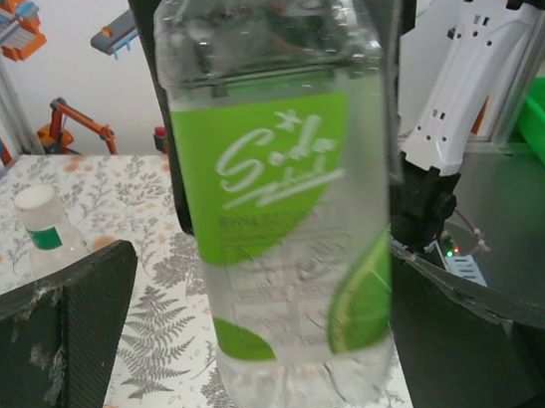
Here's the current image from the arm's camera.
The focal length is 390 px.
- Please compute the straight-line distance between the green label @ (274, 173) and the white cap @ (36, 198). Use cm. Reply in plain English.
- The Euclidean distance from the green label @ (274, 173) to the white cap @ (36, 198) measures 36.7 cm.
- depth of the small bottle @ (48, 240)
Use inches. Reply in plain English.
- Along the camera's viewing axis, the small bottle @ (48, 240) is 15.6 in out.
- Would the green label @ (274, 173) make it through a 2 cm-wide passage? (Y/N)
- N
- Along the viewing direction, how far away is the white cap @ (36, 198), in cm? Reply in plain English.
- Looking through the camera, the white cap @ (36, 198) is about 38.0 cm away.
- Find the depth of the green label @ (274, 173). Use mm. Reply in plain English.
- The green label @ (274, 173) is at a depth of 82 mm.
